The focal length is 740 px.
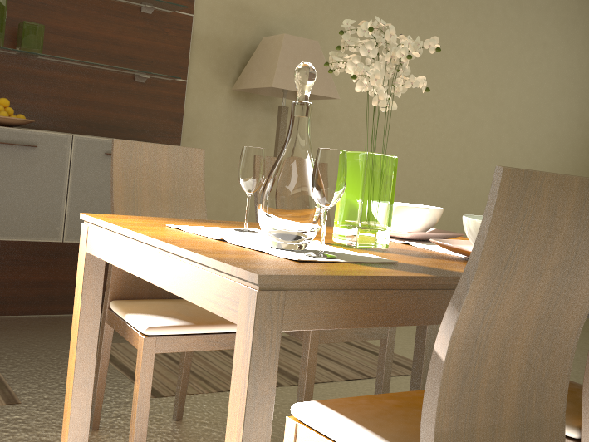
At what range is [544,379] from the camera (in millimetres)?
1420

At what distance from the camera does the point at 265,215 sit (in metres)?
1.64

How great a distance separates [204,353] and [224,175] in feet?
4.66

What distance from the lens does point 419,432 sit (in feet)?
4.83

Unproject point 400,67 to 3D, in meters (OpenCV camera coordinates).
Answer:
(0.79, -1.15, 5.49)

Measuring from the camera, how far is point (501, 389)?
136 centimetres

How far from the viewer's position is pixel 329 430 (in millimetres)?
1499

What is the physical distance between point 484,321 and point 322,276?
30 cm

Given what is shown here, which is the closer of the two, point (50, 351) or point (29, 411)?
point (29, 411)

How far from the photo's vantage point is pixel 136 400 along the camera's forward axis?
220 cm

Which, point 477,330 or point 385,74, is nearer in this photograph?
point 477,330

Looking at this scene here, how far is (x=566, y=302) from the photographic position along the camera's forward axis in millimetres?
1381

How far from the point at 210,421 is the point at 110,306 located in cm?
63

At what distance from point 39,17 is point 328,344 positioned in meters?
2.43

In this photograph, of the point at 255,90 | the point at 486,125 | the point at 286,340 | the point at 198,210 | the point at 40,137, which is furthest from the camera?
the point at 486,125

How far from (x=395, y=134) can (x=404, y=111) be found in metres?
0.19

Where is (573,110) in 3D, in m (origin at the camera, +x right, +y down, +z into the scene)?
(2.54, -1.00, 6.67)

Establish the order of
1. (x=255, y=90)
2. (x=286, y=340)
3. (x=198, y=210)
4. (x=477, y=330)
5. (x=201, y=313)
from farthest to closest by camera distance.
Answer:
(x=255, y=90), (x=286, y=340), (x=198, y=210), (x=201, y=313), (x=477, y=330)

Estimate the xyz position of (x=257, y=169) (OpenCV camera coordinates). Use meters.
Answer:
(-0.10, -0.14, 1.98)

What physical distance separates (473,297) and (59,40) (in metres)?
3.45

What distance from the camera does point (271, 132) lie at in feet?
16.2

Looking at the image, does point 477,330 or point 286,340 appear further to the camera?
point 286,340

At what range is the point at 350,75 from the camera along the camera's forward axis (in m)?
5.25
